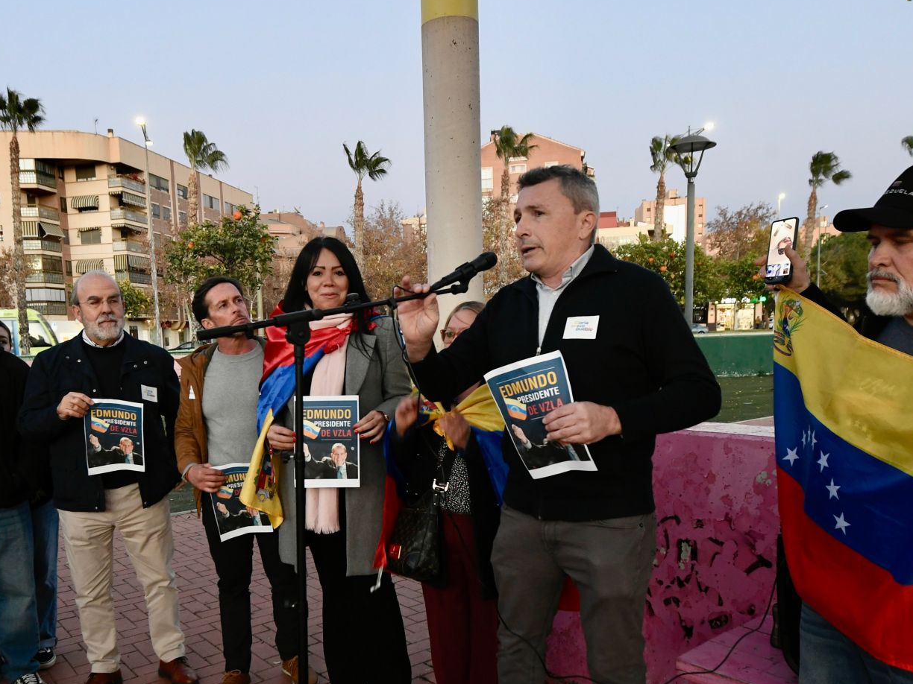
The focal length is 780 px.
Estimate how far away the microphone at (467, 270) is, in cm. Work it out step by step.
Edges: (438, 295), (497, 255)
Physical size parallel to the image plane ≈ 20.5 cm
Size in pixels = √((497 - 438)² + (295 - 255)²) = 71 px
Depth = focal length · physical size / size in pixels = 780 · 20.5 / 71 = 225.2 cm
